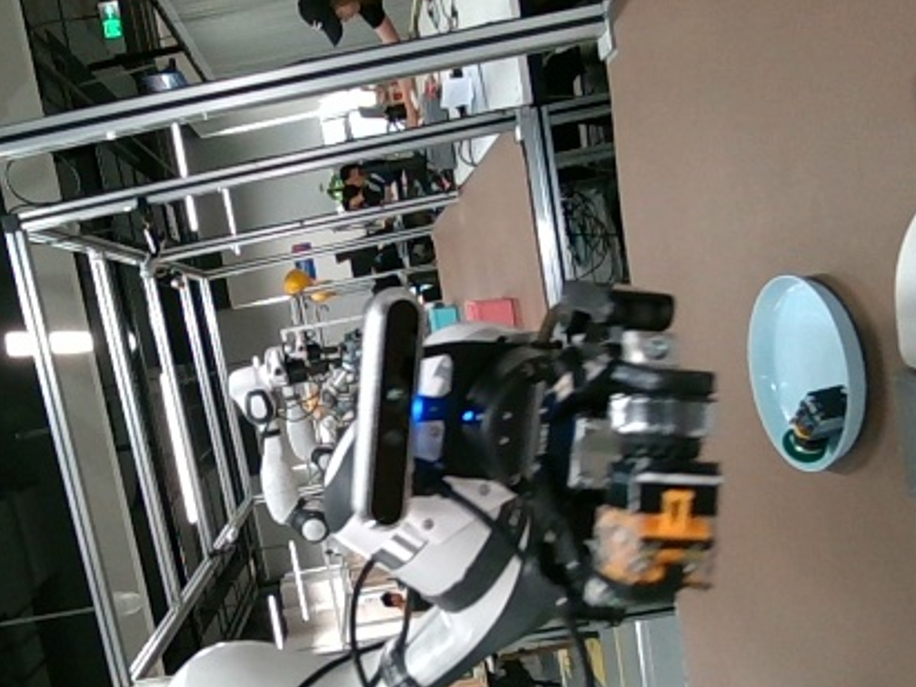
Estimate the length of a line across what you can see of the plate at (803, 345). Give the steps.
Real size ≈ 17.3 cm
Edge pixels: (799, 277), (814, 470)
Size in pixels = √((814 - 799)² + (470 - 277)²) = 194 px
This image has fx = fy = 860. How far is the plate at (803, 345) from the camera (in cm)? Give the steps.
Depth = focal length × real size / size in pixels = 860 × 17.3 / 194 = 76.7 cm
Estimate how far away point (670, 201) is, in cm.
106.8
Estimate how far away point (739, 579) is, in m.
1.050
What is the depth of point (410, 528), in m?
0.453
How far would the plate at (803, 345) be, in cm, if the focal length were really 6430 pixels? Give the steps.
Depth = focal length × real size / size in pixels = 6430 × 17.3 / 194 = 573.4 cm
